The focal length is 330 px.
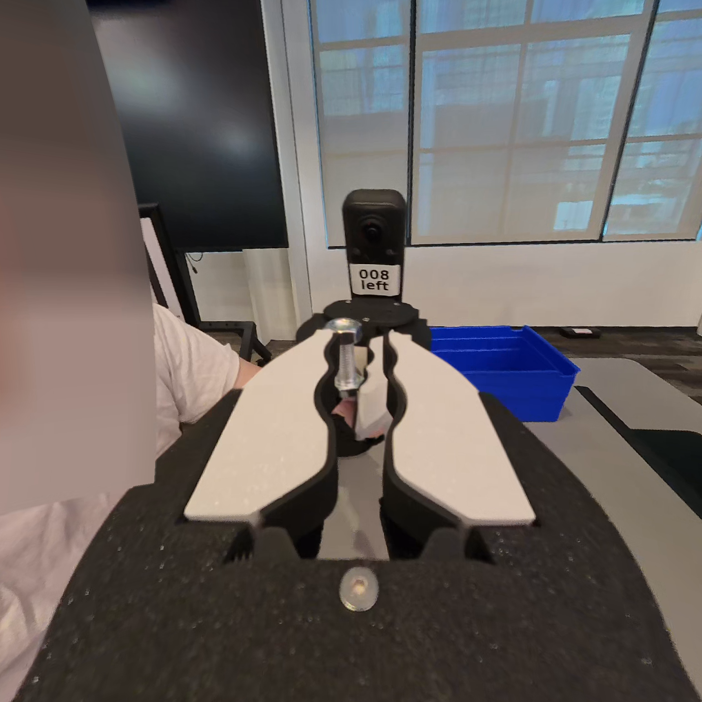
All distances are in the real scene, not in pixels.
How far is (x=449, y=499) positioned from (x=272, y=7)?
3.15 metres

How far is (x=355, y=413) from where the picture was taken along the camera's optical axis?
162 mm

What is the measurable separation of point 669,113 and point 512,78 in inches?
44.58

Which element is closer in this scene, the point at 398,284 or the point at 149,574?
the point at 149,574

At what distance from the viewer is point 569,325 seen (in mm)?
2888

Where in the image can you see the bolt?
[345, 362]

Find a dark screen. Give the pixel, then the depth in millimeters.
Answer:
(190, 116), 1461 millimeters

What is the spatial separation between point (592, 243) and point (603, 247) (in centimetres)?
9.3

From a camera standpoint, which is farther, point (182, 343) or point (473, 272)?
point (473, 272)

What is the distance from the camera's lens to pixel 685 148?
2353mm

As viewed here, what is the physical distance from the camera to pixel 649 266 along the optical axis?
261.4 centimetres

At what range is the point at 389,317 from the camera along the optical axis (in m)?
0.24

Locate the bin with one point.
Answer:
(500, 367)

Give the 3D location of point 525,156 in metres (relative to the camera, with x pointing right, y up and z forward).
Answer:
(1.348, 1.474, 2.521)

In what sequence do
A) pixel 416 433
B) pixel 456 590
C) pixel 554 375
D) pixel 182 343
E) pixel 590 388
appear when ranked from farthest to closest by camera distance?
pixel 590 388 > pixel 554 375 > pixel 182 343 > pixel 416 433 > pixel 456 590

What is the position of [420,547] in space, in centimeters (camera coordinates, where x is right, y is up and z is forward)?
(7.6, -21.0, 34.0)

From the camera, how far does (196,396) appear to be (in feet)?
1.39

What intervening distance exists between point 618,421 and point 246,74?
174.0 cm

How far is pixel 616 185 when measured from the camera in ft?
8.21

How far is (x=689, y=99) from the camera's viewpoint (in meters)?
2.25
